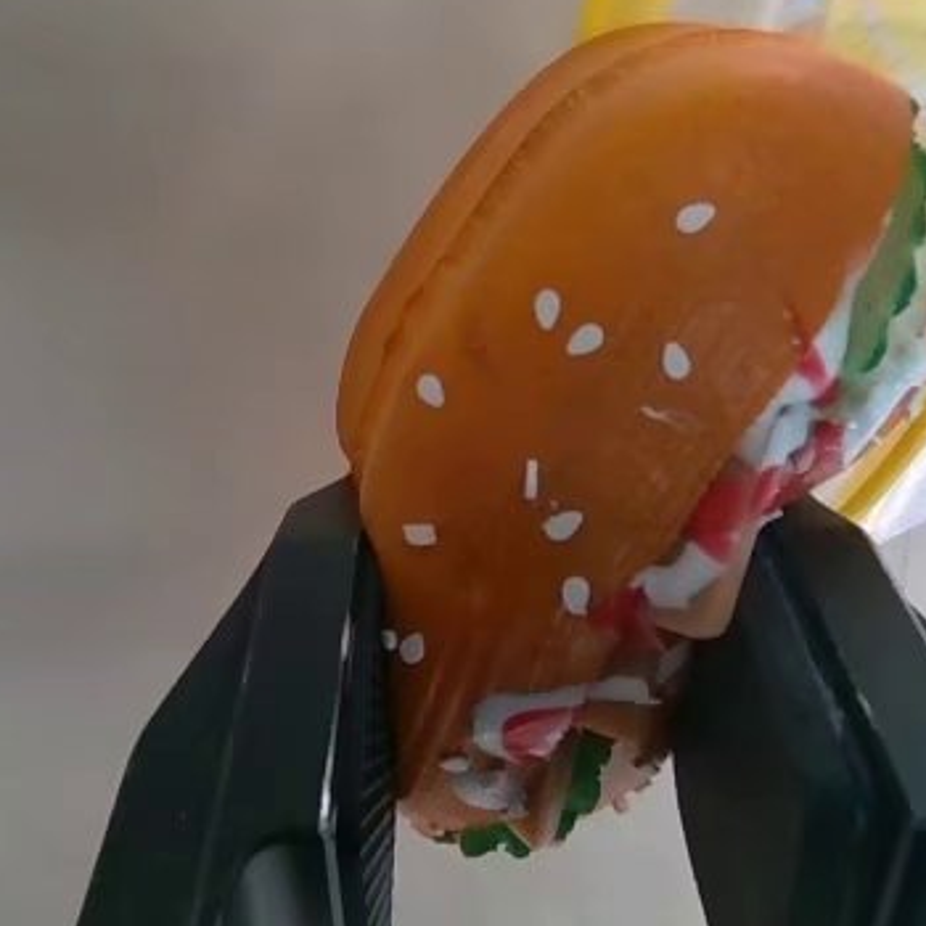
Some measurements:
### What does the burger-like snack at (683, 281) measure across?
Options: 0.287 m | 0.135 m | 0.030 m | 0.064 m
0.030 m

